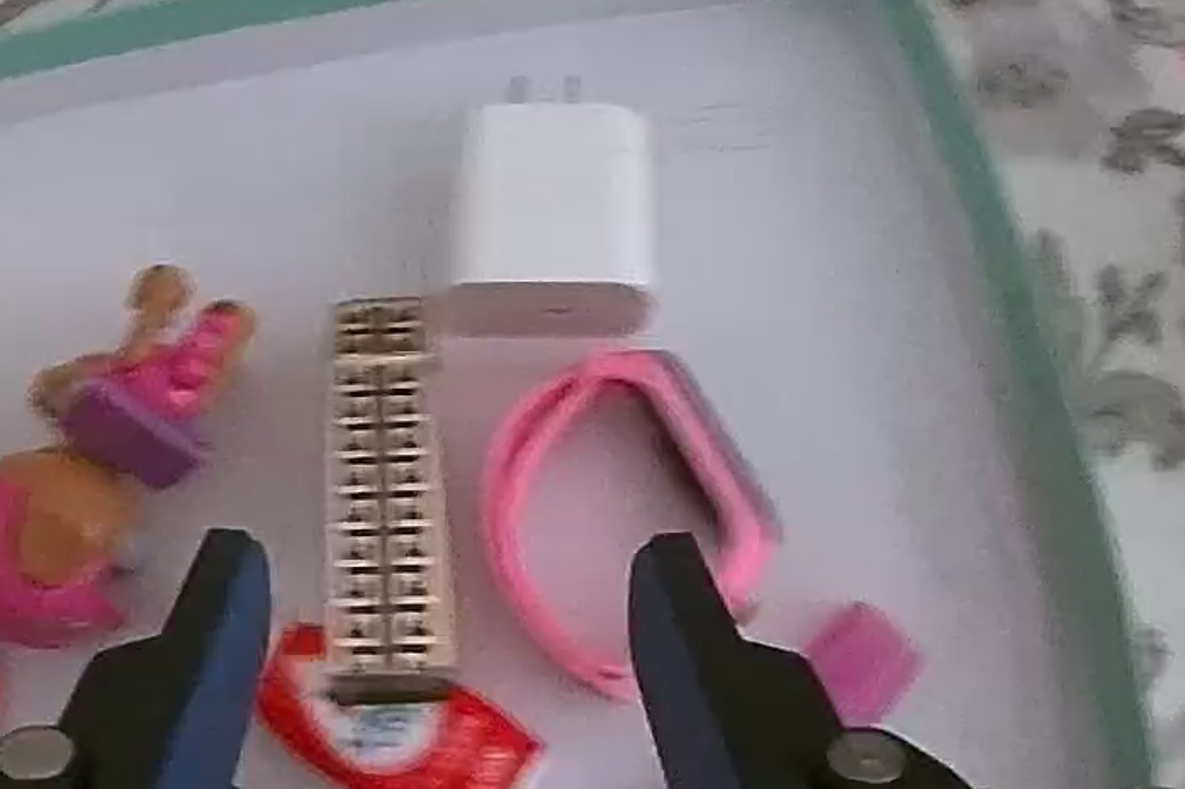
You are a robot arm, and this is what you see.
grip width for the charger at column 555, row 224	3.9cm
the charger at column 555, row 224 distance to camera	20.5cm
